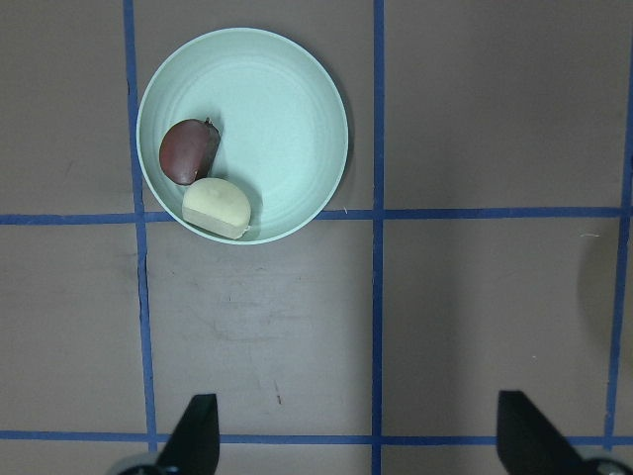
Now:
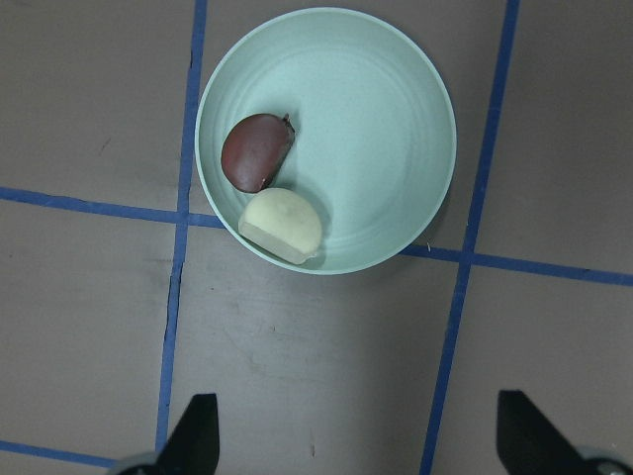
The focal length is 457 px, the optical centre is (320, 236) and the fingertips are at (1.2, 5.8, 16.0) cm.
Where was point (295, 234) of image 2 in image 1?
[226, 212]
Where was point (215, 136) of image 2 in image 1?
[154, 145]
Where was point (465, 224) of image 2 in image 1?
[372, 186]
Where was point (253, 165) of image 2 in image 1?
[185, 162]
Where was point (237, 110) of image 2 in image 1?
[171, 121]
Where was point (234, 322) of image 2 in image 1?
[196, 298]
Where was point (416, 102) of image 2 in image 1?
[314, 93]
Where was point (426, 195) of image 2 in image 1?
[332, 167]
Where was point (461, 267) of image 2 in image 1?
[375, 223]
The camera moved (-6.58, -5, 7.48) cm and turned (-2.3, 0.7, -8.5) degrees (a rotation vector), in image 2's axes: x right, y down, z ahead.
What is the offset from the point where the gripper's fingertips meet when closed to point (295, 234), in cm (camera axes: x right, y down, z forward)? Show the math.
Match in image 1: (226, 212)
Lens distortion: small
Without the rotation = (226, 212) rotated by (2.3, -0.7, 8.5) degrees = (226, 179)
Shift in x = 226 − 295 = -69 px
Pixels from centre = 226 − 320 = -94 px
Depth = (focal length × move right − pixels from centre × move ahead) ÷ shift = (457 × (-6.58) − (-94) × 7.48) ÷ (-69) = (-3007.06 − (-703.12)) ÷ (-69) = -2303.94 ÷ (-69) = 33.4 cm
Right of the camera = (x − centre x) × depth ÷ focal length = (295 − 320) × 33.4 ÷ 457 = -1.8 cm
Down from the camera = (y − centre y) × depth ÷ focal length = (234 − 236) × 33.4 ÷ 457 = -0.1 cm
From the fingertips = (right, down, depth) − fingertips = (-1.8, -0.1, 33.4) − (1.2, 5.8, 16.0) = (-3.0, -5.9, 17.4) cm
Would the fingertips close on that exact spot? no
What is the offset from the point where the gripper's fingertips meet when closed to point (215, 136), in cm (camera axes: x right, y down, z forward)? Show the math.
Match in image 1: (154, 145)
Lens distortion: small
Without the rotation = (154, 145) rotated by (2.3, -0.7, 8.5) degrees = (163, 101)
Shift in x = 163 − 215 = -52 px
Pixels from centre = 163 − 320 = -157 px
Depth = (focal length × move right − pixels from centre × move ahead) ÷ shift = (457 × (-6.58) − (-157) × 7.48) ÷ (-52) = (-3007.06 − (-1174.36)) ÷ (-52) = -1832.7 ÷ (-52) = 35.2 cm
Right of the camera = (x − centre x) × depth ÷ focal length = (215 − 320) × 35.2 ÷ 457 = -8.1 cm
Down from the camera = (y − centre y) × depth ÷ focal length = (136 − 236) × 35.2 ÷ 457 = -7.7 cm
From the fingertips = (right, down, depth) − fingertips = (-8.1, -7.7, 35.2) − (1.2, 5.8, 16.0) = (-9.3, -13.5, 19.2) cm
Would the fingertips close on that exact spot? no
